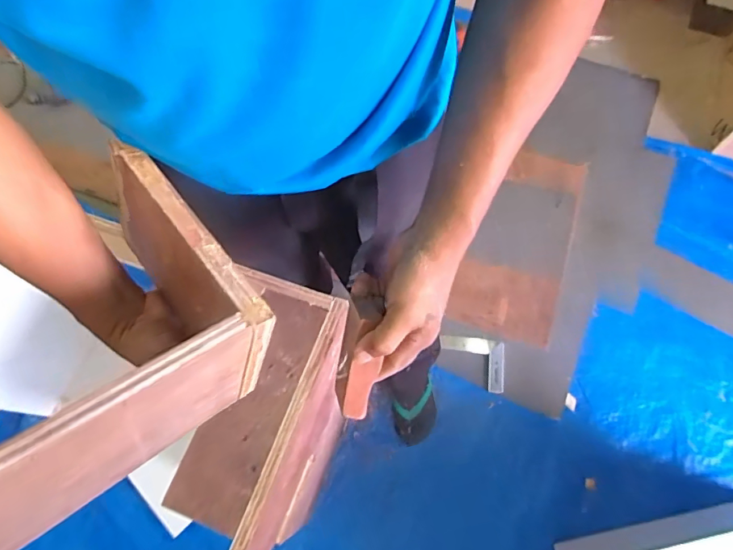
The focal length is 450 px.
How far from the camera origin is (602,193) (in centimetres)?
153.3

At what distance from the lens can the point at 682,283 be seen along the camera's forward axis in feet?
4.127

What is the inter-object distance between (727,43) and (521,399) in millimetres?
1504

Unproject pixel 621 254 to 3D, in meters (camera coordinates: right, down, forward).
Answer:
(0.779, -0.063, 1.391)

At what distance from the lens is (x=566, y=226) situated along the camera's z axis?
1.317m

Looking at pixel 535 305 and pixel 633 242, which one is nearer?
pixel 535 305

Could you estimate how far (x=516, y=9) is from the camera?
0.317 meters

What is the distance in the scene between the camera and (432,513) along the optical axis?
1.066 meters

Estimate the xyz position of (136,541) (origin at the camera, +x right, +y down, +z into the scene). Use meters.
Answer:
(-0.526, 0.610, 1.049)

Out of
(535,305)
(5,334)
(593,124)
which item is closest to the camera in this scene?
(5,334)

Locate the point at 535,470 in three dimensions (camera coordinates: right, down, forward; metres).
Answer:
(0.406, 0.471, 1.106)

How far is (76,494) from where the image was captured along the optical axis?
0.332 m

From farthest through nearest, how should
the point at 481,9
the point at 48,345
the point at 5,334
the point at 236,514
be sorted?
1. the point at 48,345
2. the point at 5,334
3. the point at 236,514
4. the point at 481,9

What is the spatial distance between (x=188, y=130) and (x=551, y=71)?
0.256 meters

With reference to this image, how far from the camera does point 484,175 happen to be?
1.171 ft

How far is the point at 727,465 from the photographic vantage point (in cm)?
109.8

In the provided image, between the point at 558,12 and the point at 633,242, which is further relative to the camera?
the point at 633,242

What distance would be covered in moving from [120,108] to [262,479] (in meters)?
0.462

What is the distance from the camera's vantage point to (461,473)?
110.6 cm

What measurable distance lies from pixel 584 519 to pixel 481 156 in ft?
3.439

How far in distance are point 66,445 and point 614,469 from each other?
1.176 metres

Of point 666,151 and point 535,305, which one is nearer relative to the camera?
point 535,305

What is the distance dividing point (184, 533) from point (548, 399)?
3.031 feet
